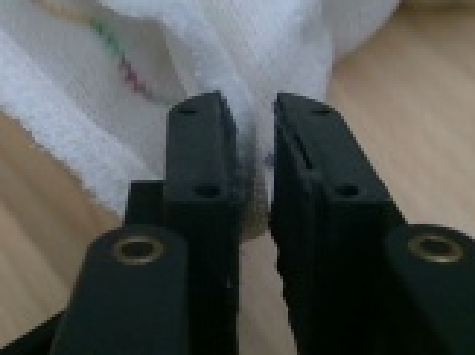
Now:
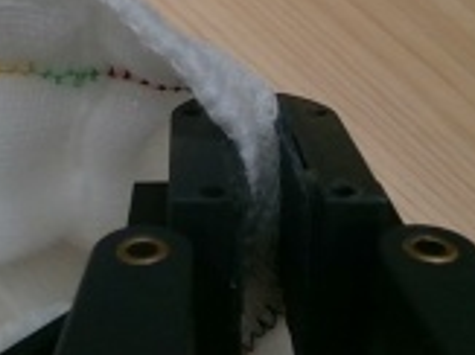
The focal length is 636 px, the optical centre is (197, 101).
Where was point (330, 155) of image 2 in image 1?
on the gripper
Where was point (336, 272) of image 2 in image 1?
on the gripper
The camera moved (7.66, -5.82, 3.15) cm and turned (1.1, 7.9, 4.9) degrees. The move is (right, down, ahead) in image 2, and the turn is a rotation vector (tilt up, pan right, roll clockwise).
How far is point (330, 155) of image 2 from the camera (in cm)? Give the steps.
In image 1: it moves with the camera, so can't triangulate
Depth ≈ 8.5 cm
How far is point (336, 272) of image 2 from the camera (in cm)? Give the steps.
In image 1: it moves with the camera, so can't triangulate
Depth ≈ 7.6 cm
